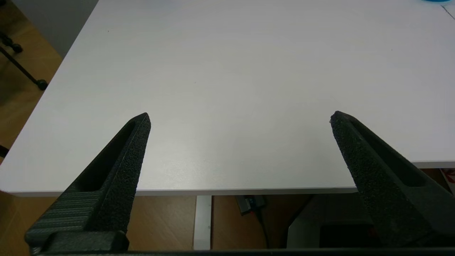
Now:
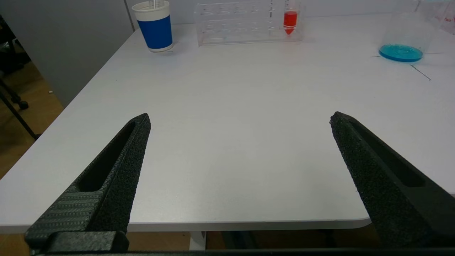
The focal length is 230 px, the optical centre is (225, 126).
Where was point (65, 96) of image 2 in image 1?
[58, 42]
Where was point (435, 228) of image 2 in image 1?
on the gripper
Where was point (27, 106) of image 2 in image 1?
[21, 50]
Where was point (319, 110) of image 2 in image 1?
[328, 66]
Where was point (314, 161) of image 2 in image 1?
[318, 126]
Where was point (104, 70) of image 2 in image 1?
[92, 18]
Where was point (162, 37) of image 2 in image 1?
out of view
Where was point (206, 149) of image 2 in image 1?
[208, 113]
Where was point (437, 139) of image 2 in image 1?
[452, 101]
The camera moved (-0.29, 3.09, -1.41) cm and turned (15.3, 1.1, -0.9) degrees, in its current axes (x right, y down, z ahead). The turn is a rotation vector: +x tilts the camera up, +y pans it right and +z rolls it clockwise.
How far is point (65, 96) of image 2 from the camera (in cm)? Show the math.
Match in image 1: (58, 42)
Lens distortion: small
Corrected for the turn = (58, 42) rotated by (-15.3, -1.1, 0.9) degrees = (62, 104)
Parallax in y = 104 − 96 = 8 px, too small to triangulate
Depth by eye ≈ 97.2 cm
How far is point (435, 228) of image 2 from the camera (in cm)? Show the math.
Match in image 1: it moves with the camera, so can't triangulate
Depth by eye ≈ 6.1 cm
